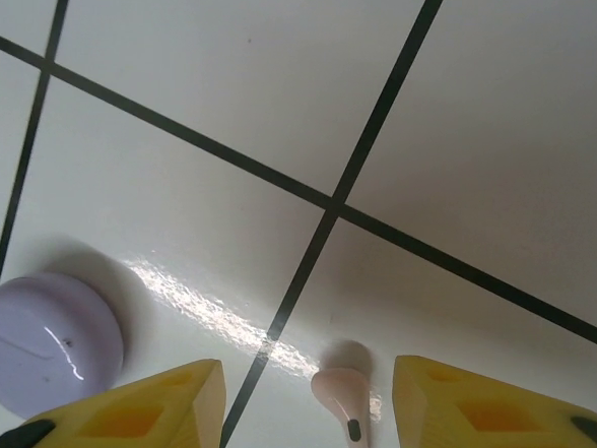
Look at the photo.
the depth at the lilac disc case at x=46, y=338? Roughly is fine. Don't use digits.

one hundred nineteen millimetres

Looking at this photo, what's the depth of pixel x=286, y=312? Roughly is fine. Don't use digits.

one hundred twenty millimetres

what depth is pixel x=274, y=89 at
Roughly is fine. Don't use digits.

one hundred ten millimetres

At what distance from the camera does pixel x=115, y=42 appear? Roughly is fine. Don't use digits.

one hundred eighteen millimetres

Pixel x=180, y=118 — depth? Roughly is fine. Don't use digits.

one hundred eighteen millimetres

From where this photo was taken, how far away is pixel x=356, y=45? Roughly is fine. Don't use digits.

one hundred four millimetres

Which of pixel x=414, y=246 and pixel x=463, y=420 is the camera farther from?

pixel x=414, y=246

